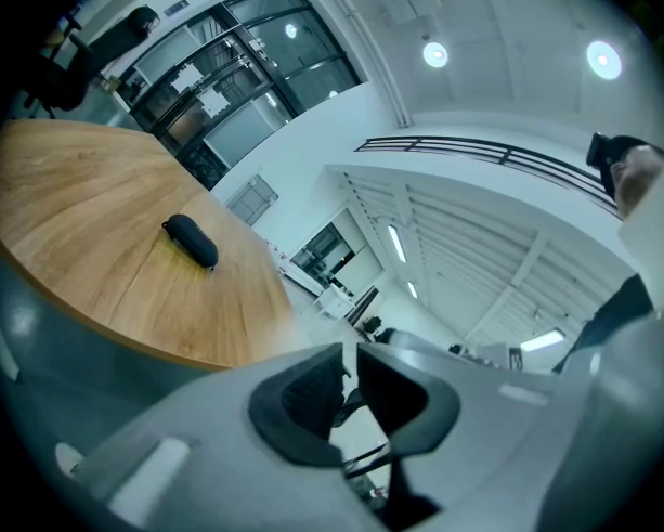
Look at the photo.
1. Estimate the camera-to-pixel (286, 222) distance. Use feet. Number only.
10.6
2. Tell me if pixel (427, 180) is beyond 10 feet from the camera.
nope
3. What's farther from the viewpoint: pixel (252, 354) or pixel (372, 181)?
pixel (372, 181)
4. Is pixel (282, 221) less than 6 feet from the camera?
nope
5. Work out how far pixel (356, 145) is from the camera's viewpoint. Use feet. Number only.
9.7
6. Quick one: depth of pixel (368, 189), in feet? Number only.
9.4
